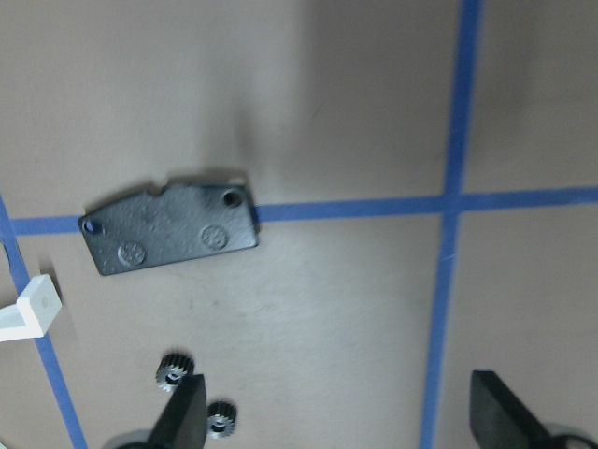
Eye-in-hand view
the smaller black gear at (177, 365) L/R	Left.
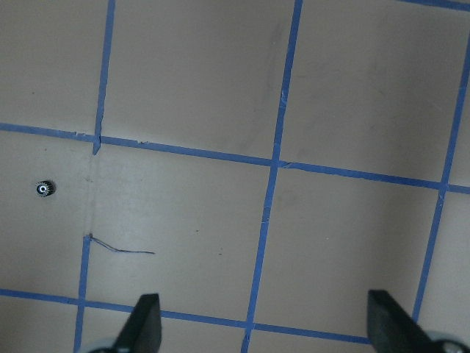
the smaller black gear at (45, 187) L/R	Left.
